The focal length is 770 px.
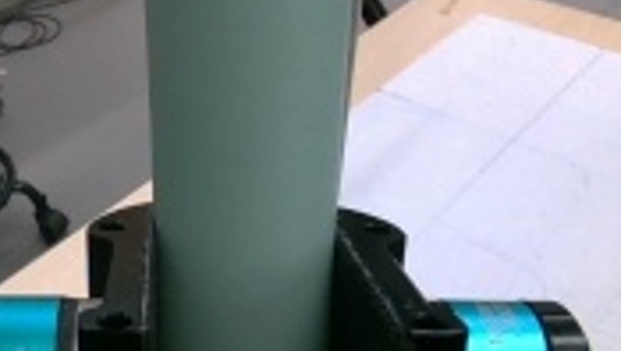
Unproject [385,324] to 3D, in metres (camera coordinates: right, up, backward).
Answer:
(0.007, -0.016, -0.082)

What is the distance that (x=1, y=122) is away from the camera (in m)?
1.732

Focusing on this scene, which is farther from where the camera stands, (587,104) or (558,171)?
(587,104)

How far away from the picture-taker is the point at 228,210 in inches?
3.57

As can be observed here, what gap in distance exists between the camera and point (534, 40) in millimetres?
840

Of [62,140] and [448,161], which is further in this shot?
[62,140]

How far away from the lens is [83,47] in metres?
2.016

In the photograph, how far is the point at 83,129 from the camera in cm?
172.3

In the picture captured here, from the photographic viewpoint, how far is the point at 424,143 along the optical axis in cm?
69.2

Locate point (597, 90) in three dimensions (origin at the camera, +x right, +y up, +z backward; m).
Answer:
(0.255, 0.075, -0.770)

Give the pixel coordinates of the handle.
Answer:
(246,164)

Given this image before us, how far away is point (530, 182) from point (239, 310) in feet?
1.940

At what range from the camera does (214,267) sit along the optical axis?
0.302 ft

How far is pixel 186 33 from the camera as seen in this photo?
3.42 inches

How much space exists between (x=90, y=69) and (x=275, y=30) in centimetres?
194.5

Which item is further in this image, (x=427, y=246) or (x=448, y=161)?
(x=448, y=161)

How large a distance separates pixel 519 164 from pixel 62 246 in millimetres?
377
